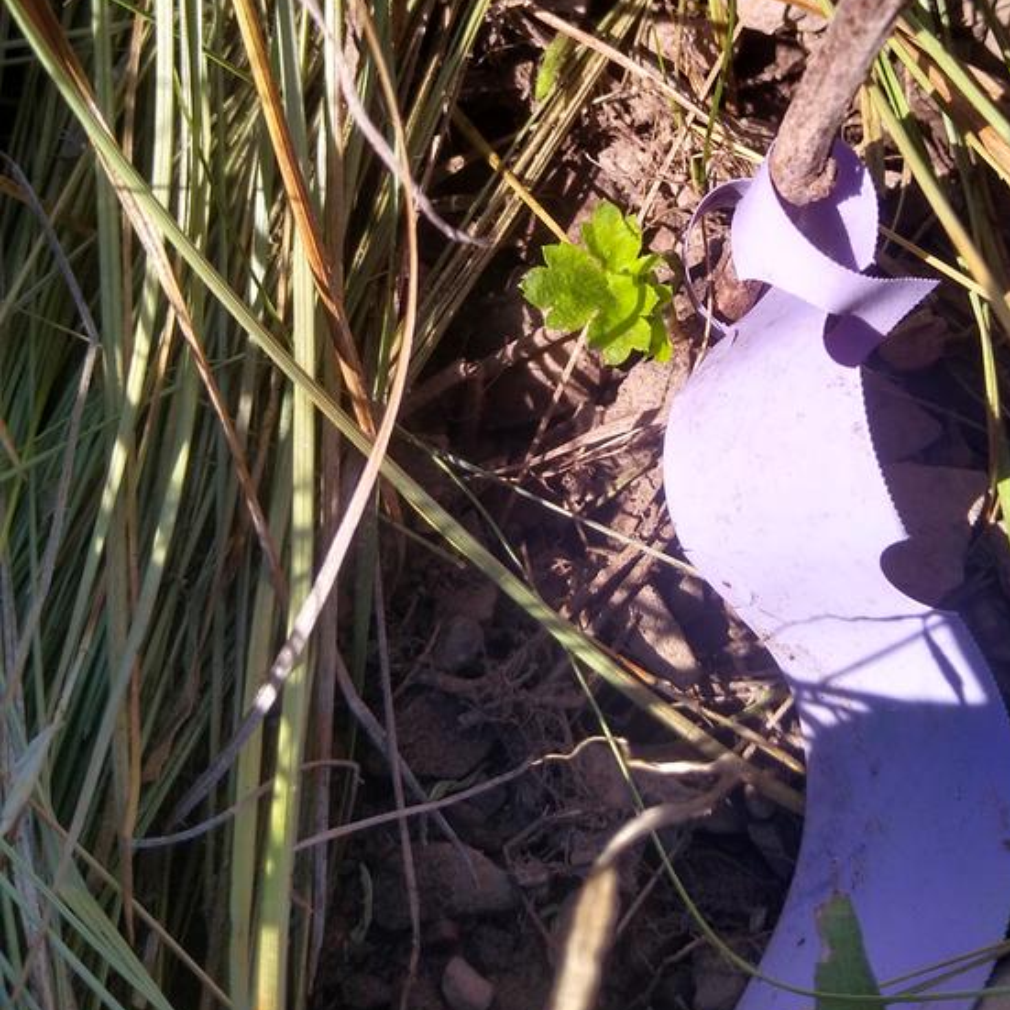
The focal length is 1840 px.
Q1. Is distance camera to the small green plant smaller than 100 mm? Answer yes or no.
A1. No

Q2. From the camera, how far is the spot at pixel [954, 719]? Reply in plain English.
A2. Somewhere near 250 mm.

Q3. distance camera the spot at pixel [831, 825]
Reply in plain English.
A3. Around 254 mm.

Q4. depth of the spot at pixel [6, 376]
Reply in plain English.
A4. Estimated at 267 mm.

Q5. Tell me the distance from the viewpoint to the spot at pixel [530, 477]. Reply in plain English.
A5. I'd estimate 284 mm.

